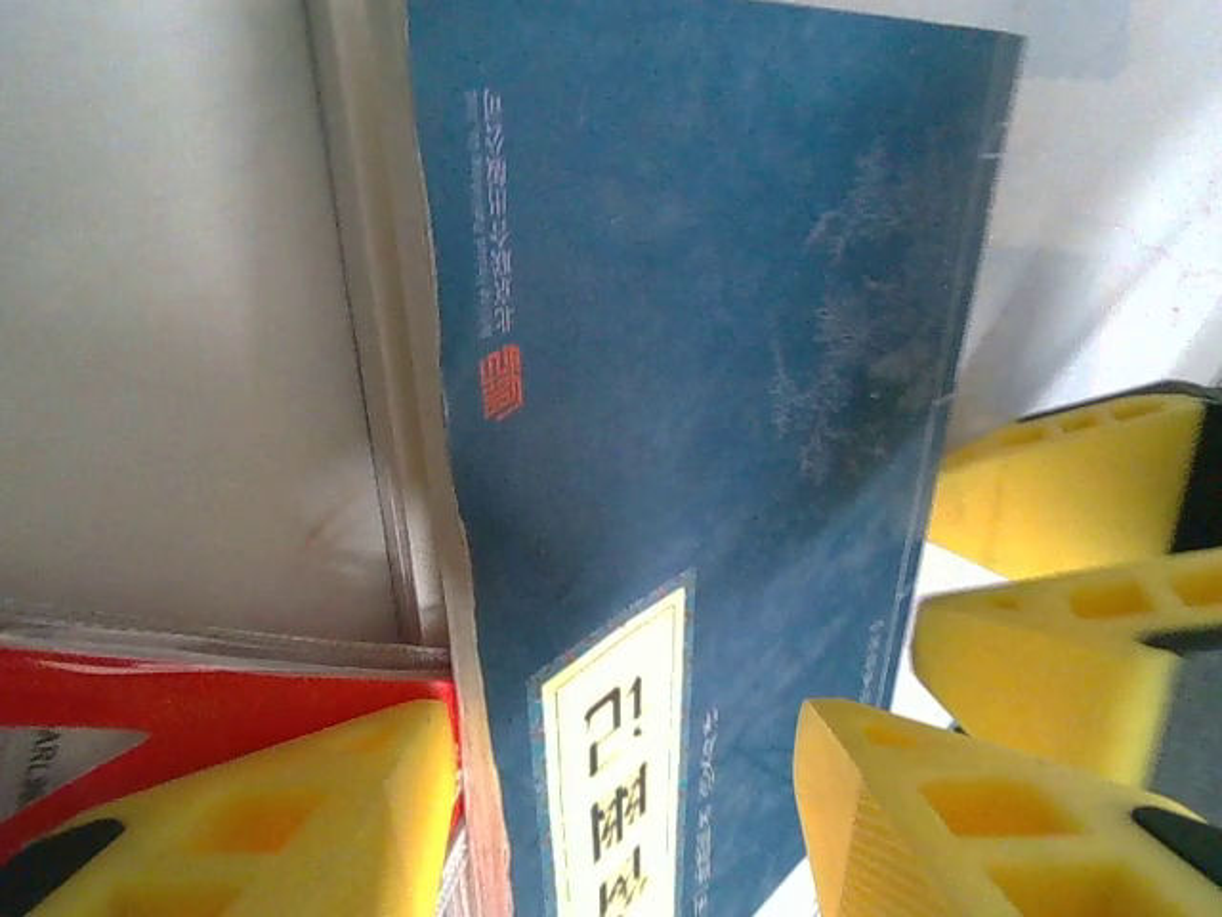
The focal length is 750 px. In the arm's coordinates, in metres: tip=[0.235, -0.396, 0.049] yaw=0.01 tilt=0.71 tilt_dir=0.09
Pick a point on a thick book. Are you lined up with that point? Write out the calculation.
Thick book: pixel (711, 211)
Where the gripper would land if lowered vertically: (564, 687)
Gap right in the picture ~ 0.027 m
Gap up in the picture ~ 0.061 m
Picture right, in the arm's axes = (cos(yaw), sin(yaw)) = (cos(0.01), sin(0.01)) = (1.000, 0.010)
Picture up, in the arm's axes = (-sin(yaw), cos(yaw)) = (-0.010, 1.000)
Move = gap right * picture right + gap up * picture up = 0.027 * (1.000, 0.010) + 0.061 * (-0.010, 1.000) = (0.026, 0.061) m
Goal = tip + move = (0.235, -0.396) + (0.026, 0.061) = (0.261, -0.335) m
Distance to move = sqrt(0.026**2 + 0.061**2) = 0.066 m
Lined up (within 0.02 m)? 0.066 >= 0.02, so no
